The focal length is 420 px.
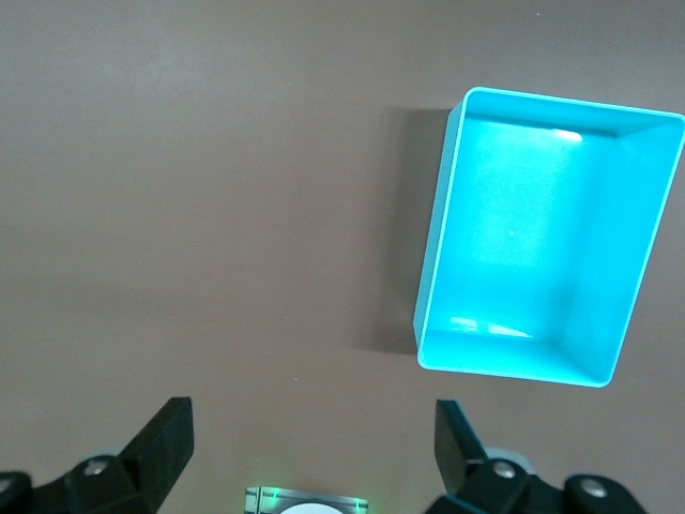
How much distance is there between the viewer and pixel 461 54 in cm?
50.8

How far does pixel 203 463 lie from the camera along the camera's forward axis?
642 mm

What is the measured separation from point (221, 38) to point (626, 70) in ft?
1.657

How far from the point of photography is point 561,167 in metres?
0.537

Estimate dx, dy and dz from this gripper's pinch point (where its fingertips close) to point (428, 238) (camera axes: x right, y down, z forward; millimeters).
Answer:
(120, -87, 380)

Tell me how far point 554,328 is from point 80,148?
689 millimetres

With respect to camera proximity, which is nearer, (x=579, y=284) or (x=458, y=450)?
(x=458, y=450)

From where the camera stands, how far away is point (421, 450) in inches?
25.03

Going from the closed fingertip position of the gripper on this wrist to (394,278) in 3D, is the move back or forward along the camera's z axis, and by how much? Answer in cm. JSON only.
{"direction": "forward", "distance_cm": 41.0}

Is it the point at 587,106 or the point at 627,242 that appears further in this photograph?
the point at 627,242

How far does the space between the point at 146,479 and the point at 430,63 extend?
52.5 cm

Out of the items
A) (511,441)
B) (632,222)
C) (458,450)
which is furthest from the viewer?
(511,441)

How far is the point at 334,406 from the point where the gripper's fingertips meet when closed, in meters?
0.483

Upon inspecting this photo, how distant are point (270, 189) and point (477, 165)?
0.895ft

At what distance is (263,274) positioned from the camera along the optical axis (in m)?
0.573

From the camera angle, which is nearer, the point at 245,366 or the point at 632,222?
the point at 632,222

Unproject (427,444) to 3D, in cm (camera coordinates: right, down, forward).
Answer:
(12.7, 28.6, 63.4)

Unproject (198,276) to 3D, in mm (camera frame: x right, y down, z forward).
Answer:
(-203, 25, 574)

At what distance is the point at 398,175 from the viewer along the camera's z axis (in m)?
0.542

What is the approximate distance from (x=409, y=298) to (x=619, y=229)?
0.271 metres

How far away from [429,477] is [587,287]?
372 mm

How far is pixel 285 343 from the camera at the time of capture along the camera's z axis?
596 mm

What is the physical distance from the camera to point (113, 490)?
0.318 ft

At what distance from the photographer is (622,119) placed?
1.495 ft

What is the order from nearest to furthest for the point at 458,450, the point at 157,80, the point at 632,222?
the point at 458,450
the point at 632,222
the point at 157,80

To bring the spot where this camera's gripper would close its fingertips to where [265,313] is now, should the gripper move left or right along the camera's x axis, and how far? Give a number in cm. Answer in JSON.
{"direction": "left", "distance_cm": 10.1}

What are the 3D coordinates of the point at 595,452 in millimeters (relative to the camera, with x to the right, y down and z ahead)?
(388, 300, 636)
